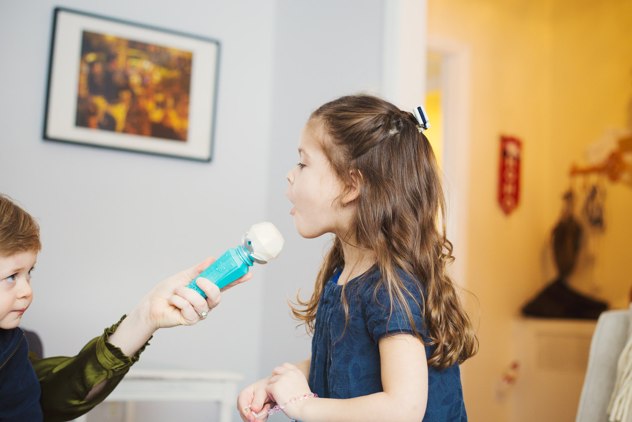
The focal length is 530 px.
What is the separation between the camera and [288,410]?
0.82m

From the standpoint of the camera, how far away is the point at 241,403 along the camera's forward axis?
2.96ft

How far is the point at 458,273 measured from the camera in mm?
2785

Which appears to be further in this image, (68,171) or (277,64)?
(277,64)

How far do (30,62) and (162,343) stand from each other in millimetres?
1189

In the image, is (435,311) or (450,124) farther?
(450,124)

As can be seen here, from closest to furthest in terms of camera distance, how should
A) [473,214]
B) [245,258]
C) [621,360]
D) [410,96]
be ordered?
[245,258]
[621,360]
[410,96]
[473,214]

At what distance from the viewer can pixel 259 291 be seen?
2332 mm

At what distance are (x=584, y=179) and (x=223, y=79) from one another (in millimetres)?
2304

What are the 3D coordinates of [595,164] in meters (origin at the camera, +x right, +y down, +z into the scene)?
(1.70, -0.28, 3.24)

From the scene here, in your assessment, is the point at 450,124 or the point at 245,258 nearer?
the point at 245,258

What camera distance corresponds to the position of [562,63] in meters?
3.43

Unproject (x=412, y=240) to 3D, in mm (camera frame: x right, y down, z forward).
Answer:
(168, 51, 925)

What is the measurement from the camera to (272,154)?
92.5 inches

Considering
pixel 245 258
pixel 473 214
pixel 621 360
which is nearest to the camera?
pixel 245 258

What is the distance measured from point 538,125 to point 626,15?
0.82 meters

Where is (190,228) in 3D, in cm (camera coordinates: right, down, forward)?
(-52, 7, 223)

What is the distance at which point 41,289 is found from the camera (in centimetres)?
195

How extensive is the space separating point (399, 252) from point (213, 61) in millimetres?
1665

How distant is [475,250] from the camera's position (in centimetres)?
304

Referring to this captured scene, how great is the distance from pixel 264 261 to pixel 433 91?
3461mm

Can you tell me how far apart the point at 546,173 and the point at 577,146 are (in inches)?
9.9

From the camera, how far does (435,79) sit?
3.91m
